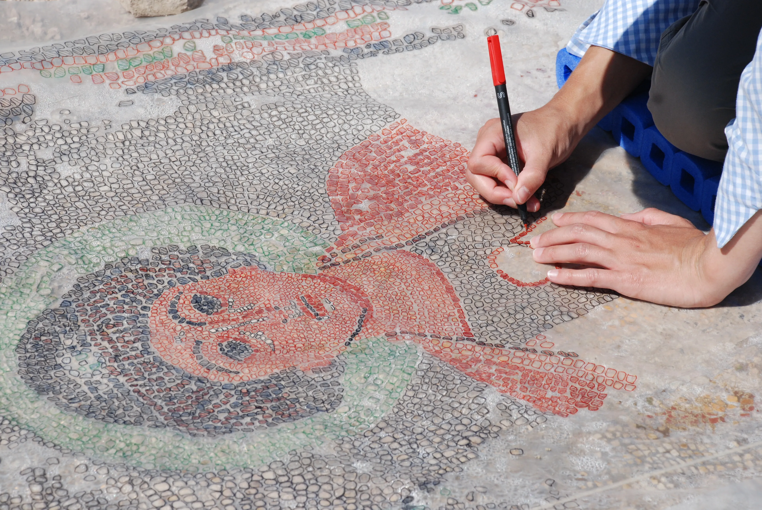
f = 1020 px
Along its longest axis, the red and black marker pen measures six inches.
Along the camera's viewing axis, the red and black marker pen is twenty-nine inches out.
